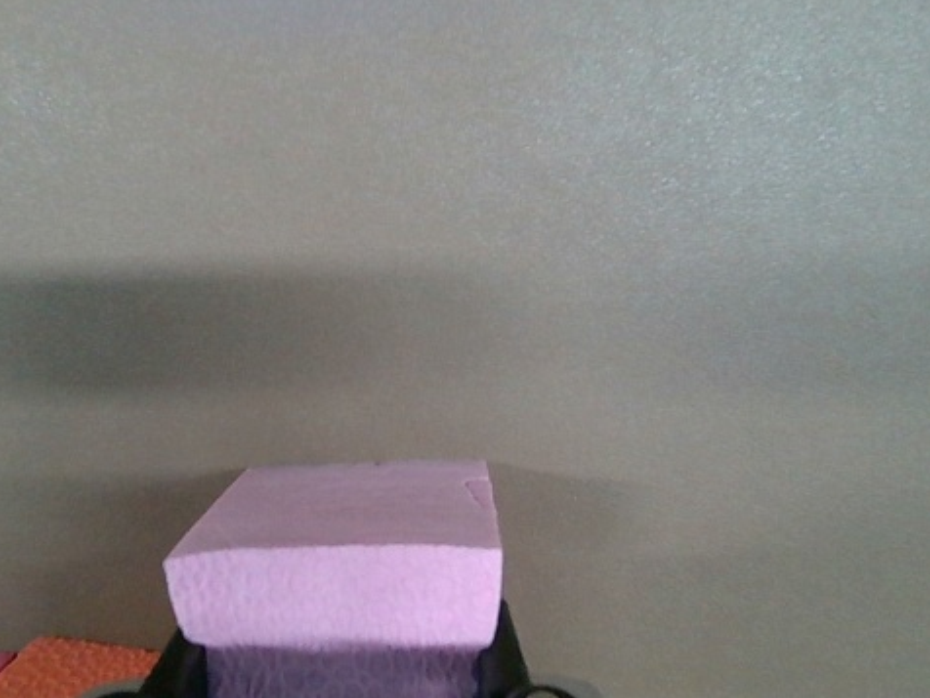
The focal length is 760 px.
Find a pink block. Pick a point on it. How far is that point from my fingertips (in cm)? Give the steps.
Where the fingertips would meet: pixel (348, 634), depth: about 16.4 cm
Pink block: pixel (366, 552), depth: about 13.4 cm
Forward = object depth - fingertip depth = 13.4 - 16.4 = -3.0 cm
Right of the fingertips: about 0.5 cm
Down from the fingertips: about -2.6 cm
Straight-line distance = sqrt(forward^2 + right^2 + down^2) = sqrt((-3.0)^2 + 0.5^2 + (-2.6)^2) = 4.0 cm
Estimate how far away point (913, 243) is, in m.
0.174
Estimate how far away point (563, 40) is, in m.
0.170
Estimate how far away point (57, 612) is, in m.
0.199
